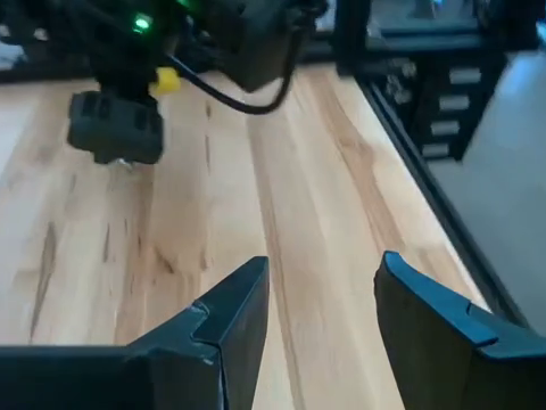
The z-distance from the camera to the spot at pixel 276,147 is 0.359 metres.
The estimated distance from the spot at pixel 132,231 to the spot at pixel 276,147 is 0.153 metres.
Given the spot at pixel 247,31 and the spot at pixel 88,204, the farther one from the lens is the spot at pixel 88,204.
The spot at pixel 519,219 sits 1.358 metres from the camera.
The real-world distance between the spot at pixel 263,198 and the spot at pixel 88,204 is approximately 0.143 metres.
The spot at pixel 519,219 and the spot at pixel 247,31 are 1.518 metres apart.
